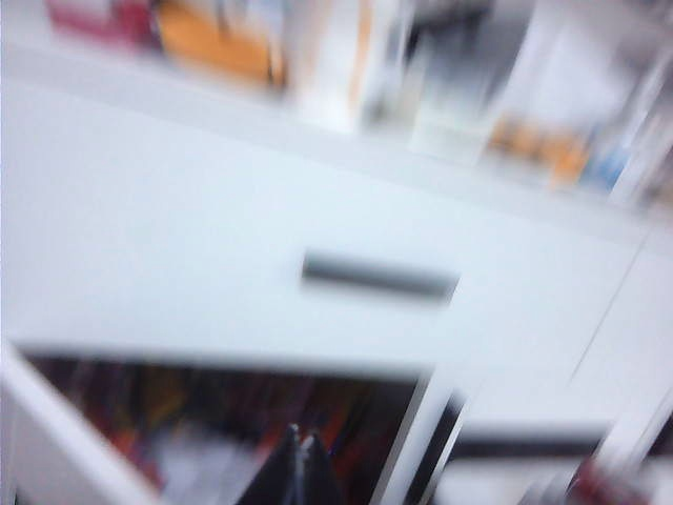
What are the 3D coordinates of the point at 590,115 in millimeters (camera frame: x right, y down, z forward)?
(372, -211, 729)

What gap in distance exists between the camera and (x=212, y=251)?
14.99 inches

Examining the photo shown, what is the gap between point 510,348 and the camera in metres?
0.53

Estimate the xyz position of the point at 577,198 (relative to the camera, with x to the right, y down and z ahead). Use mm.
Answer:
(233, -56, 482)

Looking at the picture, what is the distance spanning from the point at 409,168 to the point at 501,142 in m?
0.23

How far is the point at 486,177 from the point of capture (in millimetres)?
435

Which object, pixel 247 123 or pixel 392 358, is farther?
pixel 392 358

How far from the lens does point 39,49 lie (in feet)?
0.97

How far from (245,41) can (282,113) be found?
0.09 metres

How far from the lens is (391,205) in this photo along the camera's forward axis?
0.41 meters

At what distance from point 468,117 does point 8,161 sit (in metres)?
0.40

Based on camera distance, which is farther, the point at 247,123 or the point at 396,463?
the point at 396,463

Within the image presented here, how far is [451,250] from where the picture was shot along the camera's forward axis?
45.5 cm

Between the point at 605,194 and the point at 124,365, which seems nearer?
the point at 124,365

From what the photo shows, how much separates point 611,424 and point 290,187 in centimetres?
56.4

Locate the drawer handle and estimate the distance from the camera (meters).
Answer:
(379, 278), 0.435 meters

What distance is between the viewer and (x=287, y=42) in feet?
1.33

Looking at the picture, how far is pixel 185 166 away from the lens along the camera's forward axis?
0.35 metres
